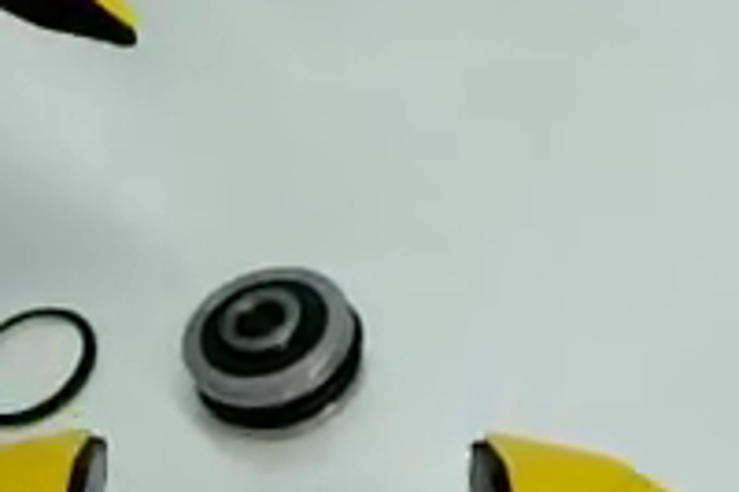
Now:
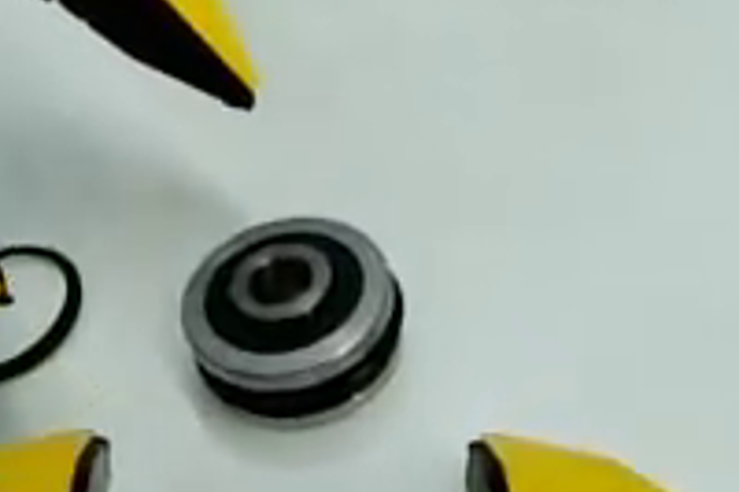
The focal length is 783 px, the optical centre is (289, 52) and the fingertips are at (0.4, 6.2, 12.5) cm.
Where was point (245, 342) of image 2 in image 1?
[234, 368]
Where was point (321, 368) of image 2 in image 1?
[297, 386]
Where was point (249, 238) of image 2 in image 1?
[235, 287]
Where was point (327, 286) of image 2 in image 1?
[297, 321]
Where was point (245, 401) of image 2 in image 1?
[236, 417]
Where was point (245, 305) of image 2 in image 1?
[233, 340]
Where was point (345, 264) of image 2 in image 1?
[312, 302]
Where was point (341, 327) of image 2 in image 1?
[311, 352]
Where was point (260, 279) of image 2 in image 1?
[244, 319]
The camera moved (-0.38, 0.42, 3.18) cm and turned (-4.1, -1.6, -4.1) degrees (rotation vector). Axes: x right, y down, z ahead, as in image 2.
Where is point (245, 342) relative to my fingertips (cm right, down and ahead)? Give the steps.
In image 1: (234, 368)
Lens distortion: too large to triangulate
Depth ≈ 13.6 cm
Right of the camera ≈ -0.8 cm
Down from the camera ≈ 5.3 cm
From the fingertips = (right, down, depth) − fingertips = (-0.8, 5.3, 13.6) − (0.4, 6.2, 12.5) = (-1.2, -0.9, 1.1) cm
Is that point where the fingertips would close? maybe
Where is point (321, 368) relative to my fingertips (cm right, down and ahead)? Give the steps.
In image 1: (297, 386)
Lens distortion: too large to triangulate
Depth ≈ 12.9 cm
Right of the camera ≈ 0.6 cm
Down from the camera ≈ 5.5 cm
From the fingertips = (right, down, depth) − fingertips = (0.6, 5.5, 12.9) − (0.4, 6.2, 12.5) = (0.2, -0.7, 0.4) cm
Is that point where the fingertips would close? yes
